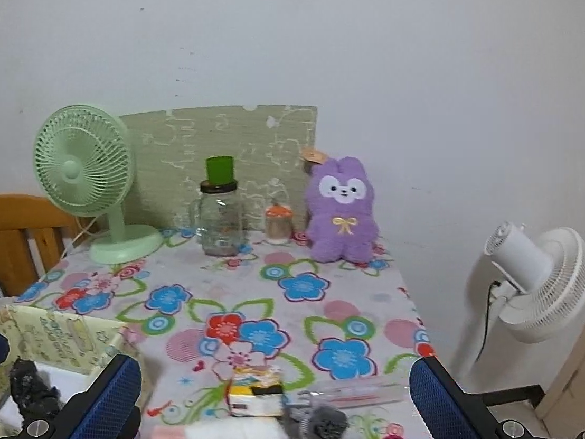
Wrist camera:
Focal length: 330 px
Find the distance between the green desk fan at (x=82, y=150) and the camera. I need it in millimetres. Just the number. 456
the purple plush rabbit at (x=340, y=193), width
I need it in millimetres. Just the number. 120
